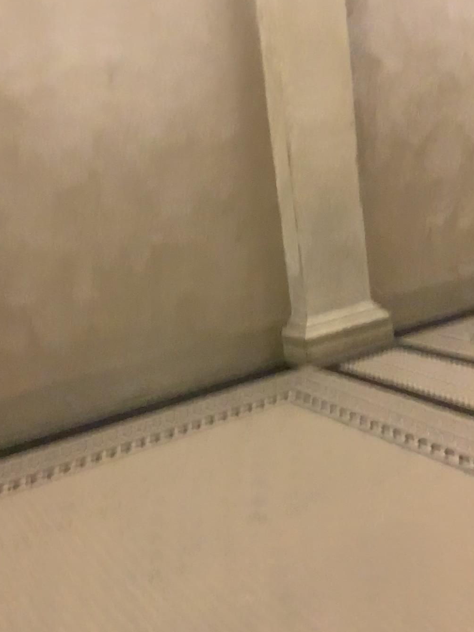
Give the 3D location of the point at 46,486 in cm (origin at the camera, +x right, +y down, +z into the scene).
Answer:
(-83, 75, 331)

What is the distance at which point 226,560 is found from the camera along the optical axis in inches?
99.7

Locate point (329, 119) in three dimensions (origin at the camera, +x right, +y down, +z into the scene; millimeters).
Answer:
(580, -1236, 4668)

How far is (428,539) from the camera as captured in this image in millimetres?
2510

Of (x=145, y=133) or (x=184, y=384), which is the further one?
(x=184, y=384)

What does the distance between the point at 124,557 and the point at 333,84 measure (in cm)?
321

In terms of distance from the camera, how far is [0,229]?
395cm

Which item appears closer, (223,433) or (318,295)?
(223,433)

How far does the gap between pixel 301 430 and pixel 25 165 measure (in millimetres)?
2005

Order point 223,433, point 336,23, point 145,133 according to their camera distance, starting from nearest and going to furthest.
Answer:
point 223,433, point 145,133, point 336,23

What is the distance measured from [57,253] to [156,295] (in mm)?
659

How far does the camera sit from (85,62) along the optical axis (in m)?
4.04

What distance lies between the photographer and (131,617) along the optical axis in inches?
90.3

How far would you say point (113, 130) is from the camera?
418 cm

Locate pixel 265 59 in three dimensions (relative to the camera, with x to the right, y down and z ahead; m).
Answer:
(0.17, -1.56, 4.49)

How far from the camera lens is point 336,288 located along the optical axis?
493 centimetres

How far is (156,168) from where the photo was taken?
4351mm

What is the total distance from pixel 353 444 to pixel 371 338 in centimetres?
169

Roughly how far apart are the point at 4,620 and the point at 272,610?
2.75 ft

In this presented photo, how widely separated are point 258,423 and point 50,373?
1267mm

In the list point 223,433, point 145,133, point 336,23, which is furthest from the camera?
point 336,23

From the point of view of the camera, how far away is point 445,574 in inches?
91.0
